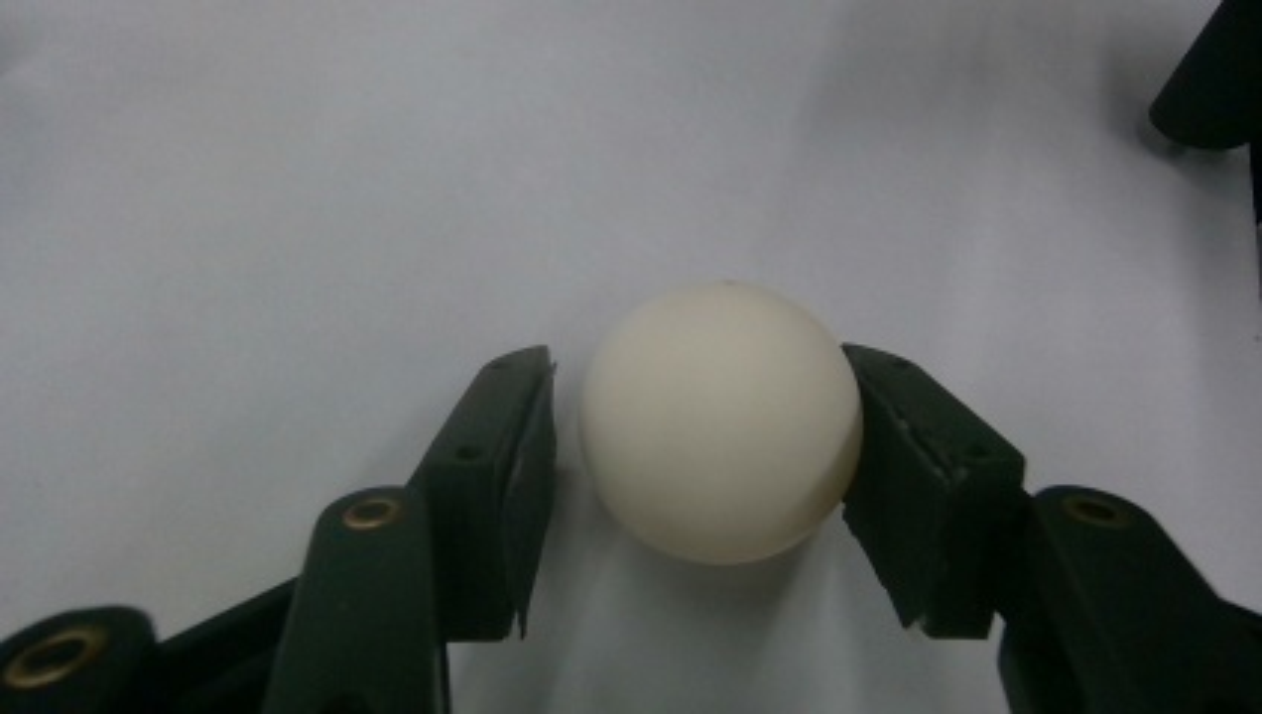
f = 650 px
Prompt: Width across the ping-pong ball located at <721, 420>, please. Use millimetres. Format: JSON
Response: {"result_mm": 34}

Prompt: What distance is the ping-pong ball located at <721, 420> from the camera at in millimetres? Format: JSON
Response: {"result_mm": 70}

